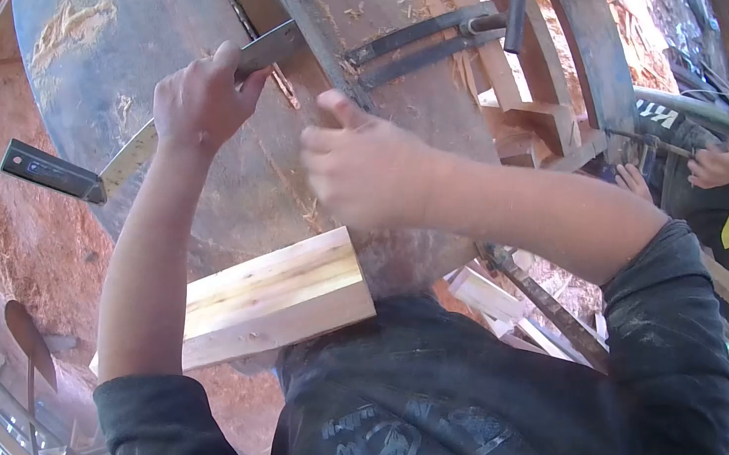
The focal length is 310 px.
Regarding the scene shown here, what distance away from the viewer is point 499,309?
135.1 centimetres

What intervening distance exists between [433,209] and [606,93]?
71.2cm

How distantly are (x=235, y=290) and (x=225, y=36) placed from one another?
1.108ft

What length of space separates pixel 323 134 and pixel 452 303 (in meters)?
1.586

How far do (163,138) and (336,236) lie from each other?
25.7 cm

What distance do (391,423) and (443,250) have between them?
35.4 cm

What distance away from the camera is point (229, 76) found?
0.247 metres

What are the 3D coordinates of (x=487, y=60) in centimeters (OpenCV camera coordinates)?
(18.3, -25.3, 38.2)

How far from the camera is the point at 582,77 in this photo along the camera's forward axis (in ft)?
1.687

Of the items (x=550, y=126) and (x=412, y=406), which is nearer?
(x=412, y=406)

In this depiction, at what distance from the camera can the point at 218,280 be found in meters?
0.410

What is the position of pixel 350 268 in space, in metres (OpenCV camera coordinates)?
(-0.015, 0.046, 0.341)

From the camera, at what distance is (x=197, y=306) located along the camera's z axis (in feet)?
1.183

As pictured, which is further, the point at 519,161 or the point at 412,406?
the point at 519,161

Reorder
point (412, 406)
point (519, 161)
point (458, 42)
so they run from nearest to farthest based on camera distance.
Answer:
point (412, 406) < point (458, 42) < point (519, 161)

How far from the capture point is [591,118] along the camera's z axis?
0.561m

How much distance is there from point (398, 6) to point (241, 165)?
0.309 m

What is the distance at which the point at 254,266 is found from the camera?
0.415 metres

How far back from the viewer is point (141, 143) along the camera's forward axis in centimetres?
27.9

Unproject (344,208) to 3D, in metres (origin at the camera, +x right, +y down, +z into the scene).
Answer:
(-0.017, -0.016, 0.261)

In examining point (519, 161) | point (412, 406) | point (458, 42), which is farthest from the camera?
point (519, 161)

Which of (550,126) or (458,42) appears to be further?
(550,126)

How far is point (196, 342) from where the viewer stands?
0.999ft
